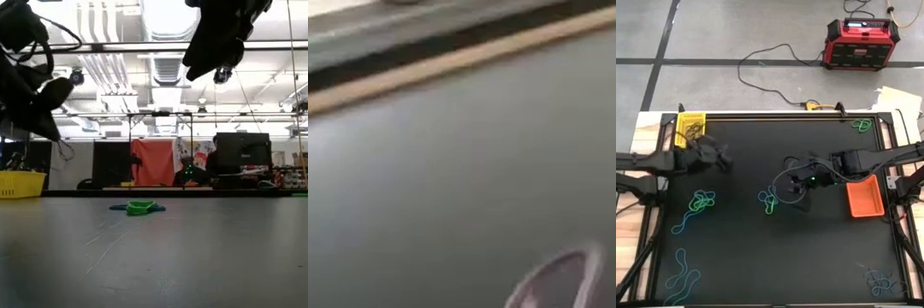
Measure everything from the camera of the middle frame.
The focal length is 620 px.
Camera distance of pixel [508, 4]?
About 33.9 cm
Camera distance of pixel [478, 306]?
About 23.8 cm
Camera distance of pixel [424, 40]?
About 32.1 cm
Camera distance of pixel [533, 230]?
About 26.1 cm
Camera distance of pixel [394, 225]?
About 26.4 cm
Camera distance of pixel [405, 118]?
About 30.6 cm
